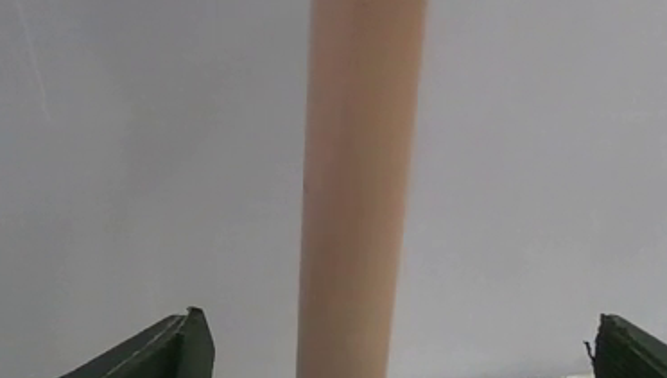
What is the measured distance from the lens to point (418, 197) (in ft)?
1.758

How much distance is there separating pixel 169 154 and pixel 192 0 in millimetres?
96

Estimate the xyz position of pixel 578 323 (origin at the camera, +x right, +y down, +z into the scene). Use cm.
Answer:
(20.3, 11.1, 61.9)

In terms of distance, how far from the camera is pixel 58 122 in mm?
465

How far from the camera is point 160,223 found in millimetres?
506

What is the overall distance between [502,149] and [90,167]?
0.269m

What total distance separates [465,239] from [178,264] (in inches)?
7.98

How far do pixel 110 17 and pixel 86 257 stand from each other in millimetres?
156

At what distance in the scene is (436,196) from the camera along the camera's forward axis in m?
0.537

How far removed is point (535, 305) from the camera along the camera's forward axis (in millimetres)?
601

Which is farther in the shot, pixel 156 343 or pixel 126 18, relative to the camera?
pixel 126 18

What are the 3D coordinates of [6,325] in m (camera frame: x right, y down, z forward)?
(-0.212, 0.089, 0.518)

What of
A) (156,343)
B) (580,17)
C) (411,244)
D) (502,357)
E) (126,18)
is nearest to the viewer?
(156,343)

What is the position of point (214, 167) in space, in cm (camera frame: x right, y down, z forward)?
(-7.4, -1.3, 49.6)

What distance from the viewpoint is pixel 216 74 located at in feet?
1.540

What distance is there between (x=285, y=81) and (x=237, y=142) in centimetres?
4.9

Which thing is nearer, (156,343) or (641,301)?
(156,343)

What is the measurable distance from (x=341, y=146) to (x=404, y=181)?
0.014 metres

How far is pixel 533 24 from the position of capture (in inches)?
19.45

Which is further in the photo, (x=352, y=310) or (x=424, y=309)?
(x=424, y=309)

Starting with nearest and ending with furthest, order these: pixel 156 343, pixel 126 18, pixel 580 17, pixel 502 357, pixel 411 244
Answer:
pixel 156 343 → pixel 126 18 → pixel 580 17 → pixel 411 244 → pixel 502 357

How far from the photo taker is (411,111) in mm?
130

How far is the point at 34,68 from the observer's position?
449mm
